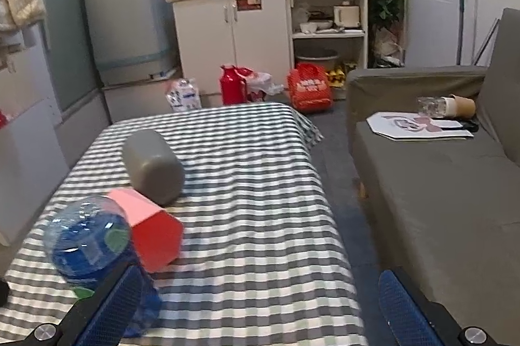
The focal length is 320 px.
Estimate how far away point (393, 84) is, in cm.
100.1
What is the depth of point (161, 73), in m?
1.88
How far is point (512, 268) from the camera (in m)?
0.46
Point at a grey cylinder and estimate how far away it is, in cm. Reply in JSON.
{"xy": [156, 172], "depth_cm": 36.4}
